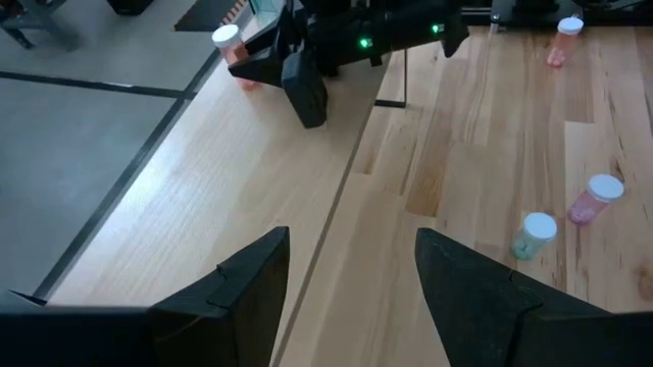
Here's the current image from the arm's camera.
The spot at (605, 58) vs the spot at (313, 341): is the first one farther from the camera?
yep
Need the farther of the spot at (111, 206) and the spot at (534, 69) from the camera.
The spot at (111, 206) is the more distant one.
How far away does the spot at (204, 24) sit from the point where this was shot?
That's 2.355 m.
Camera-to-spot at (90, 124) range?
Somewhere near 1.974 m.
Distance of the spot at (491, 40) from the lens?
Somewhere near 0.519 m.
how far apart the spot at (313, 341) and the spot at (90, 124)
Approximately 2.232 m.
